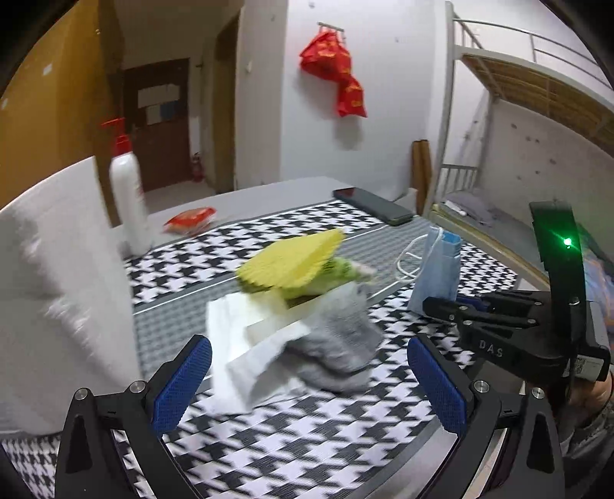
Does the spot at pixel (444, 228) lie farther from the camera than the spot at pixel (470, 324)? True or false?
true
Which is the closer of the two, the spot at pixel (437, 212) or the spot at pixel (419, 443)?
the spot at pixel (419, 443)
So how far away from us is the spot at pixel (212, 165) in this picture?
approximately 2.60 metres
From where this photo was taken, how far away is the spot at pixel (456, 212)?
approximately 1.20 metres
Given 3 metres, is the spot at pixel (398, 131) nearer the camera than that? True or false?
true
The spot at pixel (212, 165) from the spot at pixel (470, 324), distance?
approximately 3.09 metres
